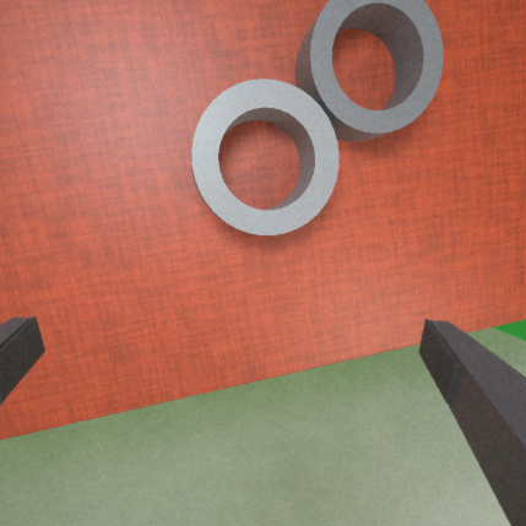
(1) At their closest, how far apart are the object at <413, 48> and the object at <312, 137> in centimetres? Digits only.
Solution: 0.4
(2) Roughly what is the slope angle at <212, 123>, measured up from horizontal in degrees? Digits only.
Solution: 0
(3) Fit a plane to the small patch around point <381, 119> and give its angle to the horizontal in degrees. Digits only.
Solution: 0
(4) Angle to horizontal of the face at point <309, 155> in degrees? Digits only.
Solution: 89
